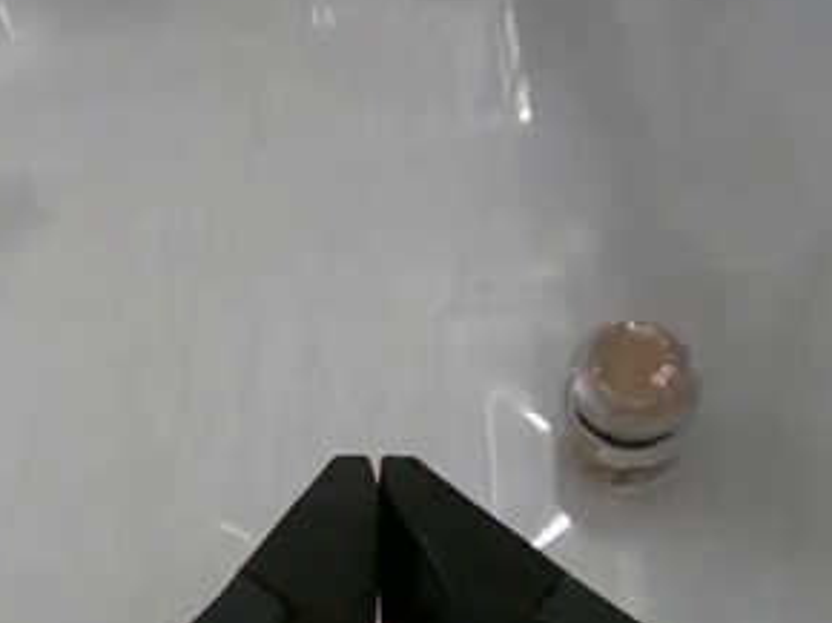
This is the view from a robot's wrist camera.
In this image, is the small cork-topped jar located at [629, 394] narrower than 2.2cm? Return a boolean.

false

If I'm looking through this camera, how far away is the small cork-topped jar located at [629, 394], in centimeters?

Its depth is about 27.5cm.

